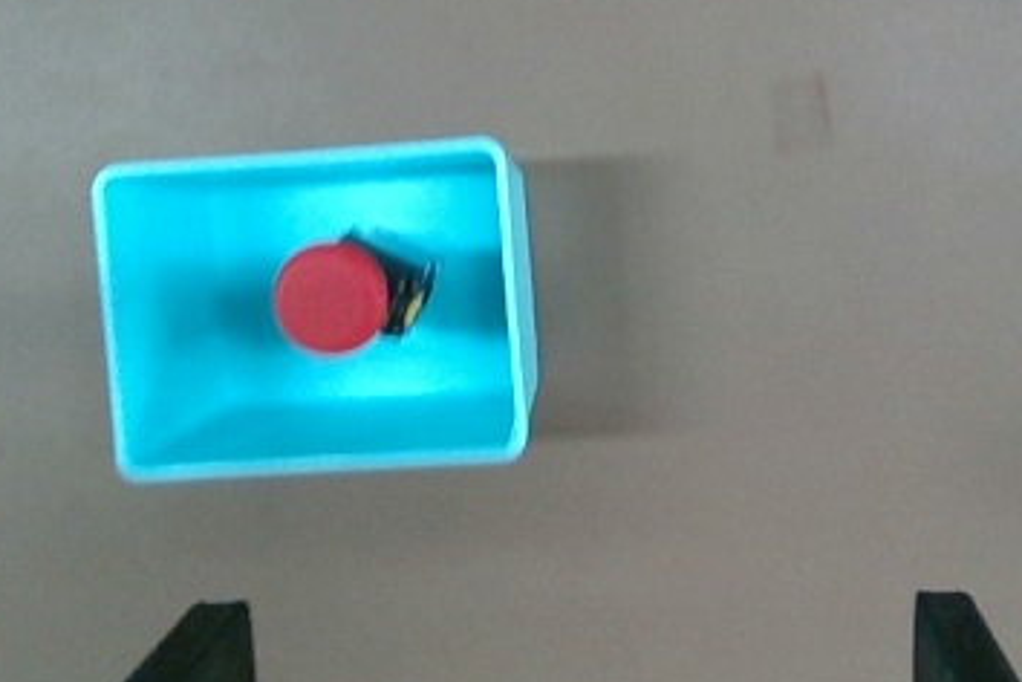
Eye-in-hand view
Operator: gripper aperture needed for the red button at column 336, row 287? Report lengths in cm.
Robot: 3.8 cm
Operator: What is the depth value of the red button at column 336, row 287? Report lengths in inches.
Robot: 14.6 in
